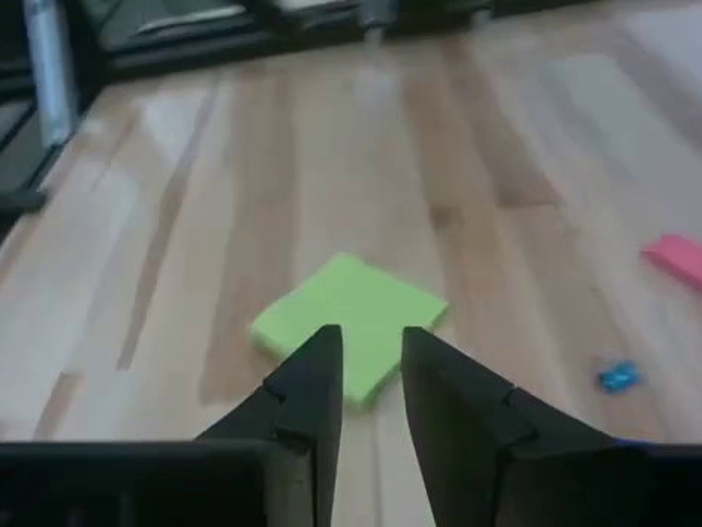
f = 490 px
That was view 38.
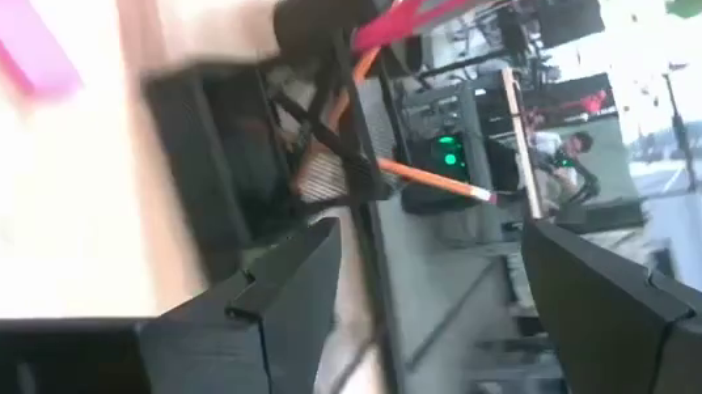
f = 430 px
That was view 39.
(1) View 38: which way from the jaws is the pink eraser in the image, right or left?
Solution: Right
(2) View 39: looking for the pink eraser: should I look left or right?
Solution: Left
